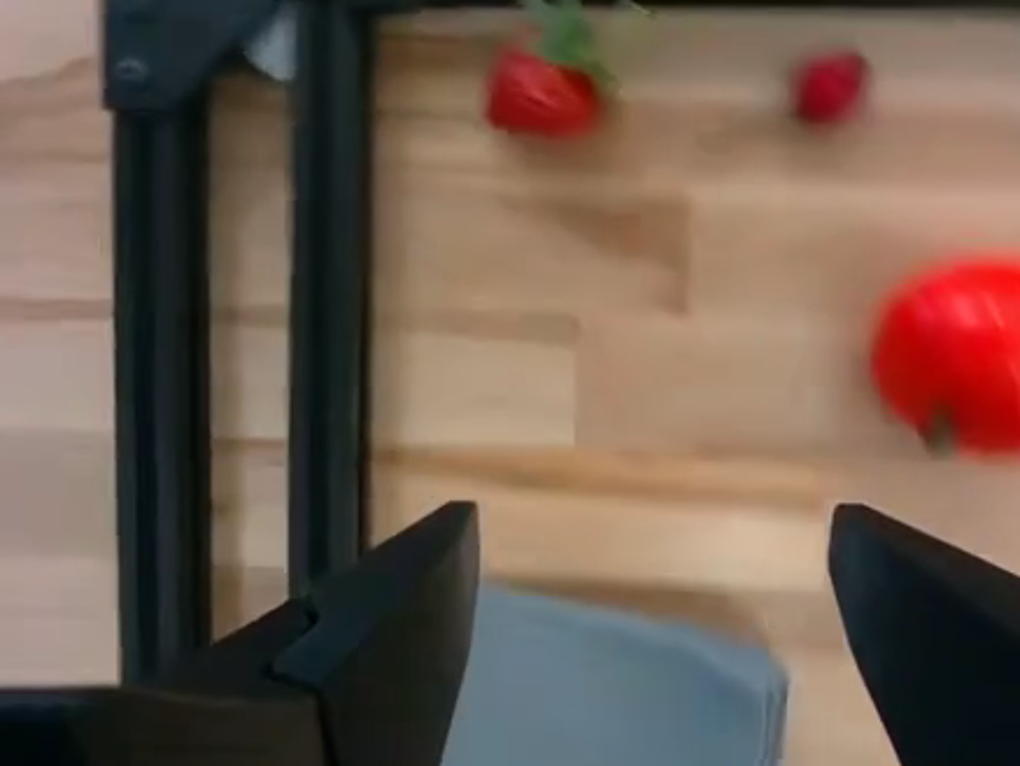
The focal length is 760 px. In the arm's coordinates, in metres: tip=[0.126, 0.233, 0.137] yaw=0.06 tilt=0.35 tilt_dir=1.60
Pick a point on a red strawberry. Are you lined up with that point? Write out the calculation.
Red strawberry: pixel (832, 73)
Where the gripper would land: (616, 464)
Offset right in the image ≈ 0.064 m
Offset up in the image ≈ 0.120 m
Image right, in the arm's axes = (cos(yaw), sin(yaw)) = (cos(0.06), sin(0.06)) = (0.998, 0.060)
Image up, in the arm's axes = (-sin(yaw), cos(yaw)) = (-0.060, 0.998)
Move = offset right × image right + offset up × image up = 0.064 × (0.998, 0.060) + 0.120 × (-0.060, 0.998) = (0.057, 0.124) m
Target = tip + move = (0.126, 0.233) + (0.057, 0.124) = (0.183, 0.357) m
Distance to move = √(0.057² + 0.124²) = 0.136 m
Lined up (within 0.02 m)? 0.136 ≥ 0.02, so no
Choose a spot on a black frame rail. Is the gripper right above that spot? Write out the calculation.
Black frame rail: pixel (180, 22)
Where the gripper would land: (616, 464)
Offset right in the image ≈ -0.128 m
Offset up in the image ≈ 0.132 m
Image right, in the arm's axes = (cos(yaw), sin(yaw)) = (cos(0.06), sin(0.06)) = (0.998, 0.060)
Image up, in the arm's axes = (-sin(yaw), cos(yaw)) = (-0.060, 0.998)
Move = offset right × image right + offset up × image up = -0.128 × (0.998, 0.060) + 0.132 × (-0.060, 0.998) = (-0.136, 0.124) m
Target = tip + move = (0.126, 0.233) + (-0.136, 0.124) = (-0.010, 0.357) m
Distance to move = √((-0.136)² + 0.124²) = 0.184 m
Lined up (within 0.02 m)? 0.184 ≥ 0.02, so no
